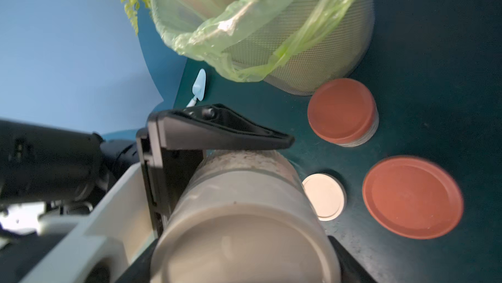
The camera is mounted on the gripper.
**How far to the left or right of where the gripper is pointing is the beige lid at pixel 322,187? In metres, please.**
Right by 0.159m

**0.1m forward along the gripper axis — would that still leave it short of the beige lid at pixel 322,187? (yes/no)**
Yes

